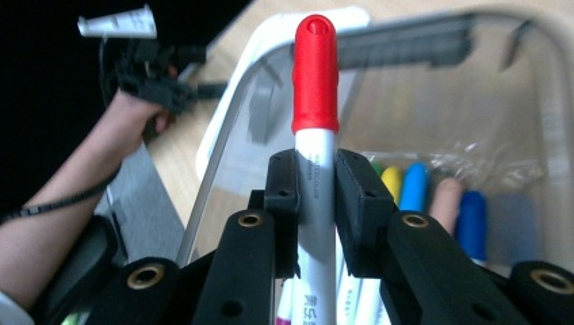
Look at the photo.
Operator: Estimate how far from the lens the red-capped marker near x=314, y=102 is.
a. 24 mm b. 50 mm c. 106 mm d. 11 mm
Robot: c
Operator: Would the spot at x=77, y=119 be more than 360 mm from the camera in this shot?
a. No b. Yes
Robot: b
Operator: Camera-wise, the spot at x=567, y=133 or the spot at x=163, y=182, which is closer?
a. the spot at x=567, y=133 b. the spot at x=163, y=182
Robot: a
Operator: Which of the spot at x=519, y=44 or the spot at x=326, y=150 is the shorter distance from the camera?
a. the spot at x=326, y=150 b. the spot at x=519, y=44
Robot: a
